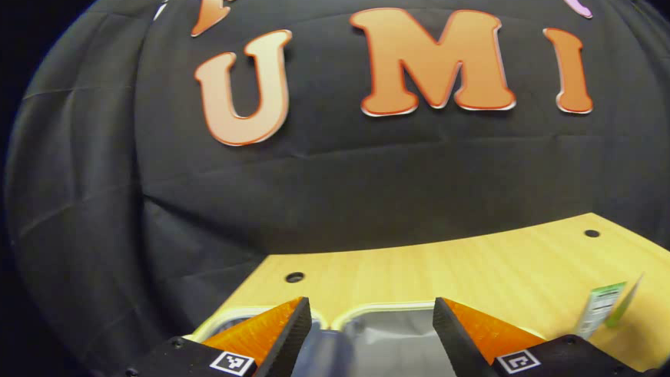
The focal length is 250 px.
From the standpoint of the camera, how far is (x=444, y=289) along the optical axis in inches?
17.07

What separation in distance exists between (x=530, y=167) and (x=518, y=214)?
6.31 inches

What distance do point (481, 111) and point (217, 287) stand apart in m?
1.015

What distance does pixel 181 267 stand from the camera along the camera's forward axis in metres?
0.718

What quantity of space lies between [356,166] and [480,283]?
42.1 centimetres

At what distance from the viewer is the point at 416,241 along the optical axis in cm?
64.5

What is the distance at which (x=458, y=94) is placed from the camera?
46.9cm

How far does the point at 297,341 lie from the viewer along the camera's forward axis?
0.107m

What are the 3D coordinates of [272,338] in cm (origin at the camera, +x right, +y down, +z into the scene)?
(-3.2, 7.8, 9.2)

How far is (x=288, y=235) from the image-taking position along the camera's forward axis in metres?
0.726

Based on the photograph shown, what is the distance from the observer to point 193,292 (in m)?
0.724

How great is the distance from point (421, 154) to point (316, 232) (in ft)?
1.242

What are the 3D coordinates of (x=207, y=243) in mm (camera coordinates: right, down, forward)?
(-448, 205, 751)

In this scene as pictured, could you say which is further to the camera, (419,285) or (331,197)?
(331,197)

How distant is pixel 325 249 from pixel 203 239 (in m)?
0.426

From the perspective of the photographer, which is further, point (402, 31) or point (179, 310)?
point (179, 310)

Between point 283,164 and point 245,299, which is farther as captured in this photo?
point 283,164

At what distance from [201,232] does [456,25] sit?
0.999 m

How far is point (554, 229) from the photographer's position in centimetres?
50.5

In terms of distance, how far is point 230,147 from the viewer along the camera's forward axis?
2.119 ft

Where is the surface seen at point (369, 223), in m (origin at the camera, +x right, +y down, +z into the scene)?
(0.093, 0.106, 0.650)
